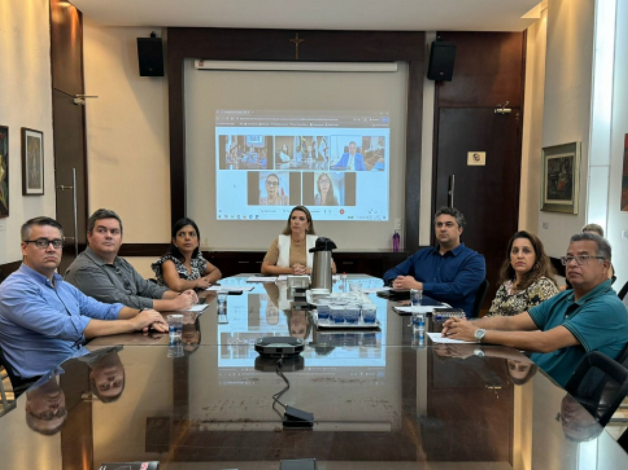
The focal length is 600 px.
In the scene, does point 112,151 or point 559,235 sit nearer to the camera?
point 559,235

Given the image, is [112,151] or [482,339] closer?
[482,339]

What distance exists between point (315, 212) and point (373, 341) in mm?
4330

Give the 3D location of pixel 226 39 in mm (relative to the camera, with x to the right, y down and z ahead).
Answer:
(-951, -2127, 6497)

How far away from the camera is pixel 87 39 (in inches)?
258

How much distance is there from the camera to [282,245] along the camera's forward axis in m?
5.22

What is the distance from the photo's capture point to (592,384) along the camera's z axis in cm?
199

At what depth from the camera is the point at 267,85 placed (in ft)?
22.0

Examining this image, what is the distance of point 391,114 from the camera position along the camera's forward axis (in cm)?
675

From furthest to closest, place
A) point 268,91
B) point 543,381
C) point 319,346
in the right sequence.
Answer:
point 268,91 > point 319,346 > point 543,381

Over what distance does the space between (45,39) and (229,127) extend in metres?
2.01

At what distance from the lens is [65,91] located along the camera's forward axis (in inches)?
242

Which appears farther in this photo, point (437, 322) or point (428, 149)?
point (428, 149)

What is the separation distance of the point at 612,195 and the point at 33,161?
5020mm

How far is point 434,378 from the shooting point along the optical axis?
2061 millimetres

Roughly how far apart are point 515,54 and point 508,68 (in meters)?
0.16

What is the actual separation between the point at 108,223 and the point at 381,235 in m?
4.05

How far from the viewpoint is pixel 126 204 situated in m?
6.76

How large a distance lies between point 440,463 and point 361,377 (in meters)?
0.67

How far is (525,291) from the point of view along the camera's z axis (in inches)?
127

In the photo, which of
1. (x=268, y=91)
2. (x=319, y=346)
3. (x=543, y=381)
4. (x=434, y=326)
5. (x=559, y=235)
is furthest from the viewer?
(x=268, y=91)

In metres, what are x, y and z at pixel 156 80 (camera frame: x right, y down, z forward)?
(-1.74, -1.72, 6.65)

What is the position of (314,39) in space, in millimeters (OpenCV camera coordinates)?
(1, -2142, 6512)
